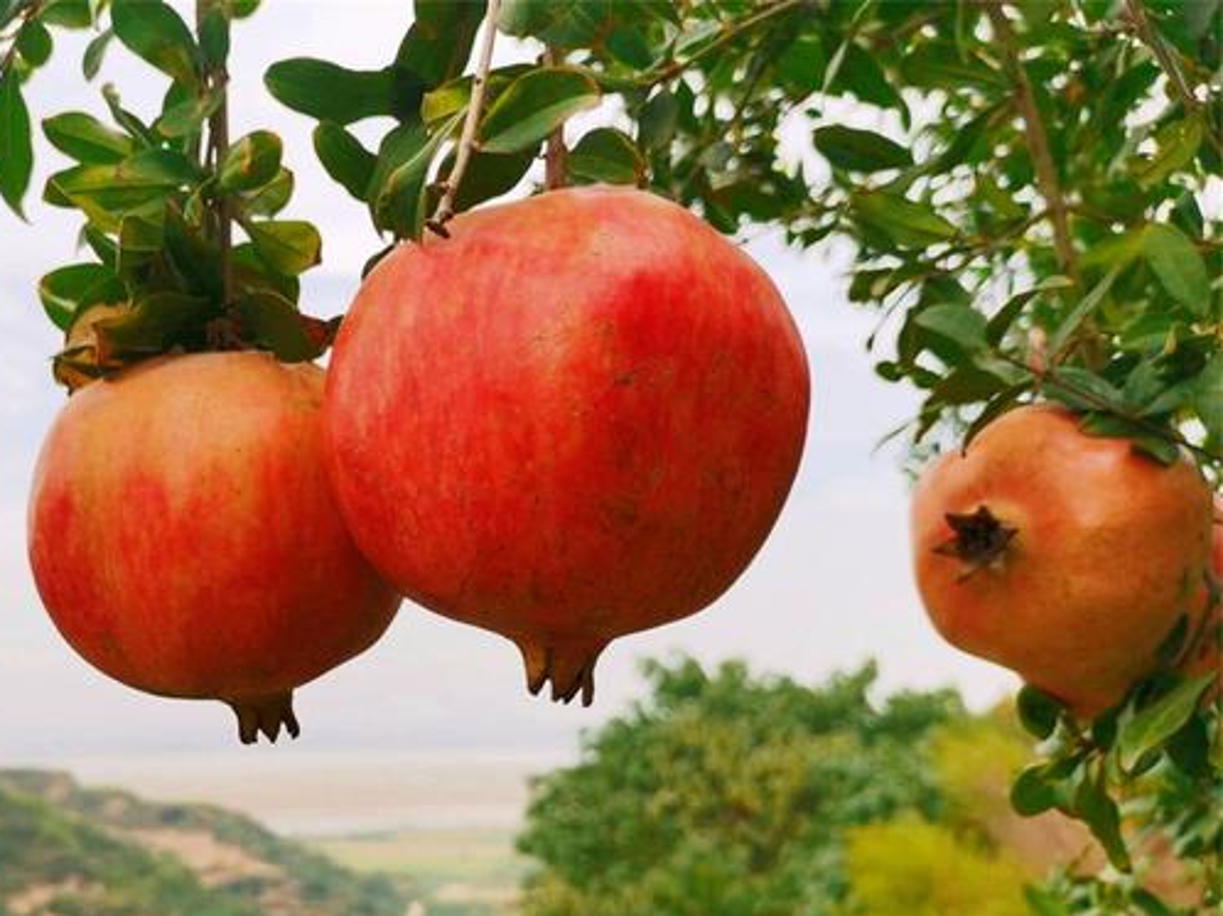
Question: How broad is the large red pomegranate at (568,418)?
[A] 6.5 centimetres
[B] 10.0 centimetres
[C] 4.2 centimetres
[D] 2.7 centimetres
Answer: B

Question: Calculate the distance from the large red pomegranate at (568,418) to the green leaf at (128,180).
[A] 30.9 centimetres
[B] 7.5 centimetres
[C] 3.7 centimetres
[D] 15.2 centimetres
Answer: D

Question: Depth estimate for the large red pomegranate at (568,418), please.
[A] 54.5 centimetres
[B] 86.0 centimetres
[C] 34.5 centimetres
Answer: A

